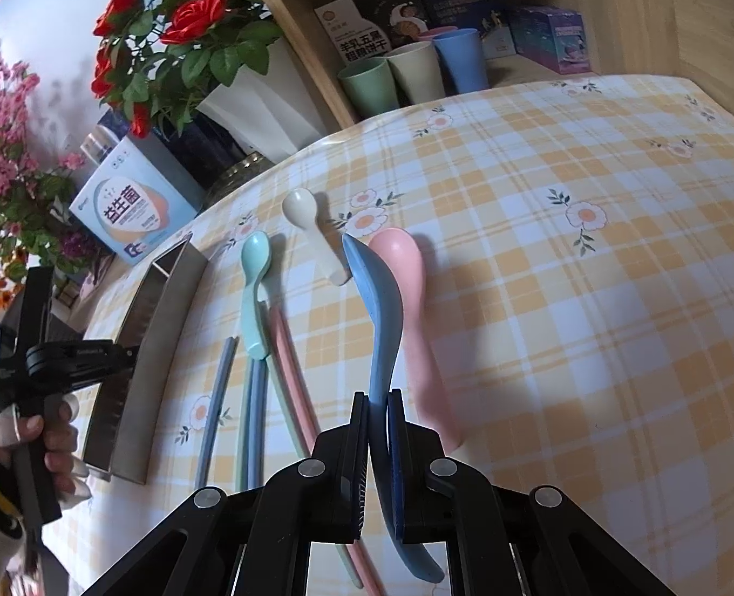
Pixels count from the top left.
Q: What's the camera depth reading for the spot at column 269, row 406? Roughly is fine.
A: 21 centimeters.
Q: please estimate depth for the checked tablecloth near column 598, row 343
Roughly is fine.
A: 14 centimeters.
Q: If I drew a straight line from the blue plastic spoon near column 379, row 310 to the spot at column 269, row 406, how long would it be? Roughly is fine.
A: 13 centimeters.
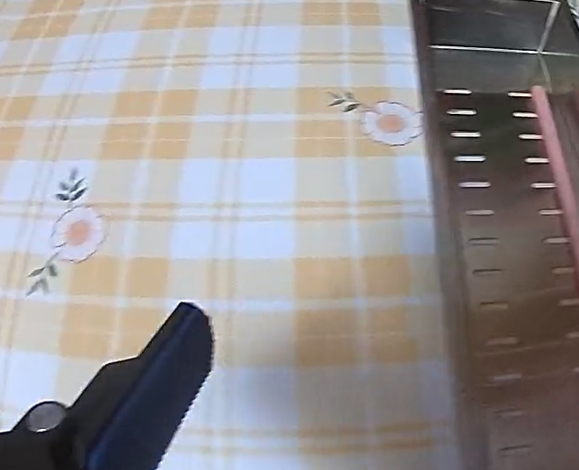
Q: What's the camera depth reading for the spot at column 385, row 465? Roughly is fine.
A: 19 centimeters.
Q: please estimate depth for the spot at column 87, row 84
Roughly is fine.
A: 30 centimeters.
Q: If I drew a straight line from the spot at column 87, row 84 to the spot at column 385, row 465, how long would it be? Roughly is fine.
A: 26 centimeters.
